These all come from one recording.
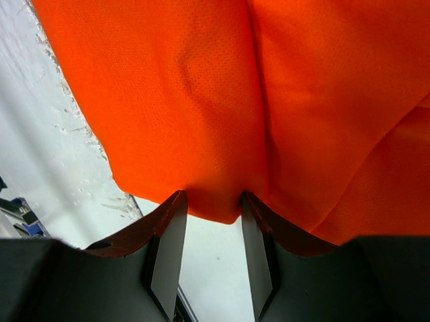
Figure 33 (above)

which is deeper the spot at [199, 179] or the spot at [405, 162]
the spot at [199, 179]
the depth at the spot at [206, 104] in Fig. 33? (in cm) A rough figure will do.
12 cm
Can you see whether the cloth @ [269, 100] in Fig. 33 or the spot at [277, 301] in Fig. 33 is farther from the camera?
the cloth @ [269, 100] in Fig. 33
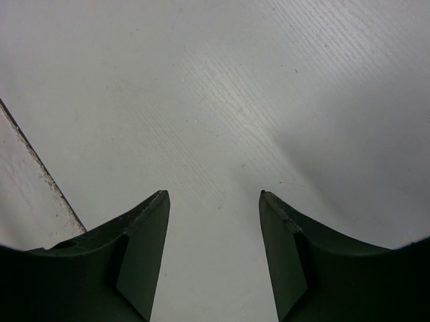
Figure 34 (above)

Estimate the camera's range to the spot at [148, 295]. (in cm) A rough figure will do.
11 cm
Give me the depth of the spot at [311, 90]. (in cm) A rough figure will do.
20 cm
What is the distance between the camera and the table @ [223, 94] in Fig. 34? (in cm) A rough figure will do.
23 cm
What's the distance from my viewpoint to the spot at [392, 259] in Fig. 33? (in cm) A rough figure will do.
3 cm
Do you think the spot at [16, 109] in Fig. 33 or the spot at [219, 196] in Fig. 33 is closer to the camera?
the spot at [219, 196] in Fig. 33
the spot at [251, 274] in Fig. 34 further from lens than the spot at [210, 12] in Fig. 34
yes
